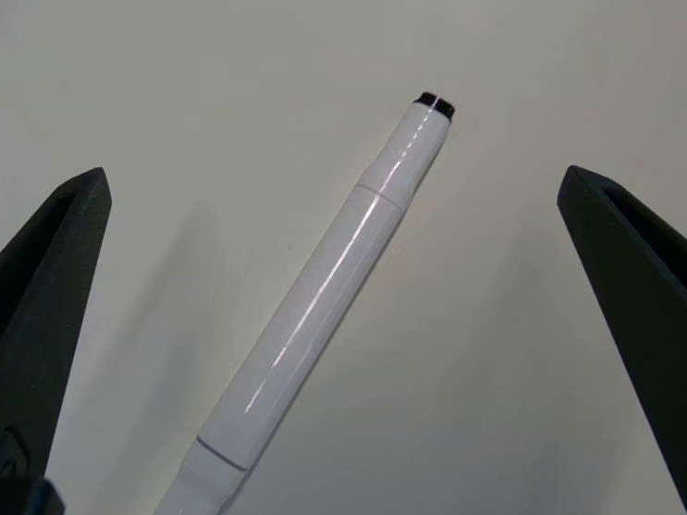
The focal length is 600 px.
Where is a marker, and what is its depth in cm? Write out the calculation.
Pixel: (335, 279)
Endpoints: (280, 303), (332, 335)
Span in pixels = √((332 - 280)² + (335 - 303)²) = 61 px
Actual span ≈ 1.8 cm
Depth = focal length · actual span / span in pixels = 600 · 1.8 / 61 = 17.7 cm
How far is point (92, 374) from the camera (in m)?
0.176
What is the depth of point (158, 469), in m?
0.168
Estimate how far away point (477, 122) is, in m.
0.192
